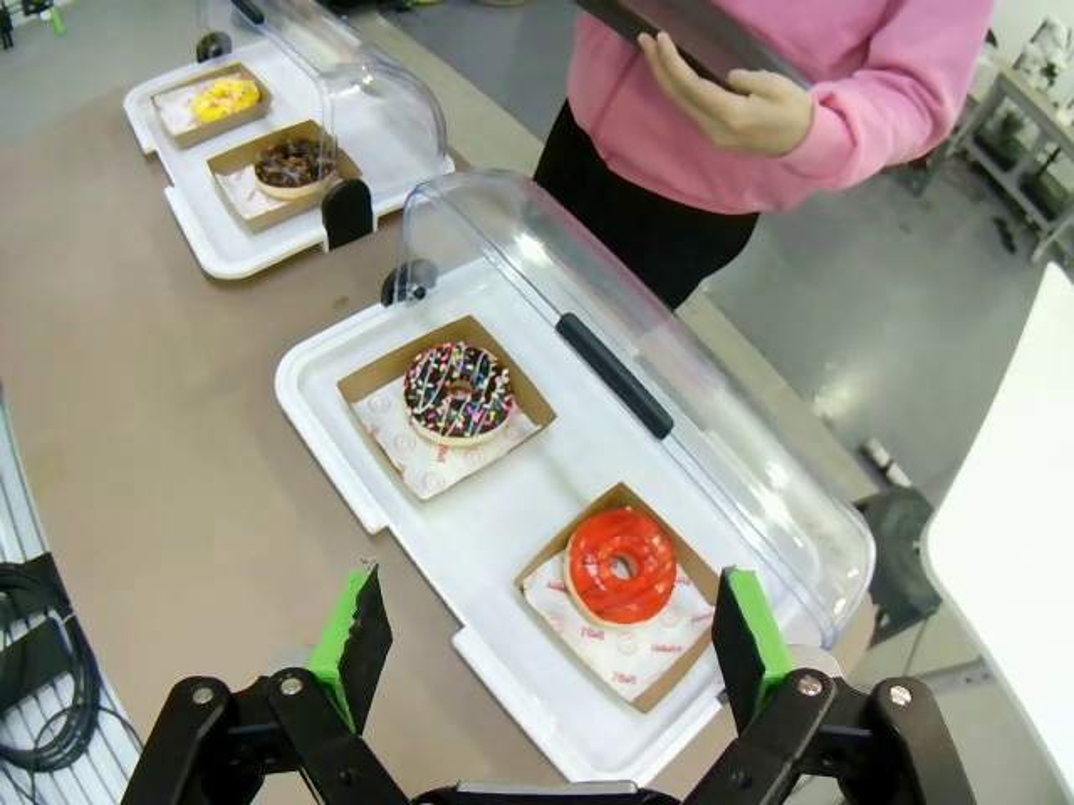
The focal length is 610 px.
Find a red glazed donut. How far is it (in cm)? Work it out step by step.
Pixel: (621, 535)
Edges: (608, 510), (631, 622)
Apparent size = √((631 − 608)² + (622 − 510)²) = 114 px
Physical size ≈ 9.1 cm
Depth = focal length × physical size / apparent size = 610 × 9.1 / 114 = 48.7 cm
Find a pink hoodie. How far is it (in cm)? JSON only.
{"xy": [890, 62], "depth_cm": 43.7}
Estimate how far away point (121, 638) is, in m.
0.376
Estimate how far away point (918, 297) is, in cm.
243.0
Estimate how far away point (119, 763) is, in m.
0.425
